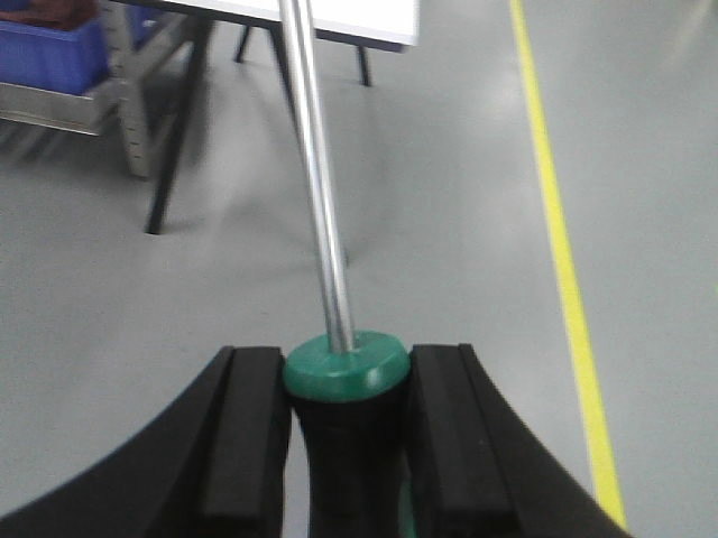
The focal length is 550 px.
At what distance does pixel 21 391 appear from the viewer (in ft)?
3.939

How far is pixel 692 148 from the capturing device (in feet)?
7.383

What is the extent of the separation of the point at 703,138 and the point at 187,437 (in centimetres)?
273.8

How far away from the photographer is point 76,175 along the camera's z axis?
5.418ft

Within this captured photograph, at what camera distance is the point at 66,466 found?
1115 millimetres

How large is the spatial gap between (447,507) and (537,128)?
7.498 ft

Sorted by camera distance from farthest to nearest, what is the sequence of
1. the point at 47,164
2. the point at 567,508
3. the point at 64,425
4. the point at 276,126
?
1. the point at 276,126
2. the point at 47,164
3. the point at 64,425
4. the point at 567,508

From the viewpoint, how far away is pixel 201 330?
4.446 ft

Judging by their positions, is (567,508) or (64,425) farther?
(64,425)

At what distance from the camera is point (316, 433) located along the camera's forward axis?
0.102 meters

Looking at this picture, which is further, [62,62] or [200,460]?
[62,62]

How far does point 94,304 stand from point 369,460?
4.623ft

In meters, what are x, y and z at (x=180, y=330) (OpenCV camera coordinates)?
(-0.402, 0.212, 1.348)

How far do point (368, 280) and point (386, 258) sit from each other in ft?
0.342

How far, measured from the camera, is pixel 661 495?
122.9 centimetres

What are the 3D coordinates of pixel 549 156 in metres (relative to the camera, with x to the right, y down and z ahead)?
(0.752, -0.320, 2.059)

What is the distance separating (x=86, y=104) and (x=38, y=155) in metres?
0.455

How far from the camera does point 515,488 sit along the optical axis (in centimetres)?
7.2

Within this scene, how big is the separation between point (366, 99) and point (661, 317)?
1255 millimetres

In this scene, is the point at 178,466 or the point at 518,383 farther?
the point at 518,383

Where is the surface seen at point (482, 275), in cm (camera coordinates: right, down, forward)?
(39.7, 9.4, 160.3)

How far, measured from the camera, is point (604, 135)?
7.272ft

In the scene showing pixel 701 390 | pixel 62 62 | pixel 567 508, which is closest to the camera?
pixel 567 508
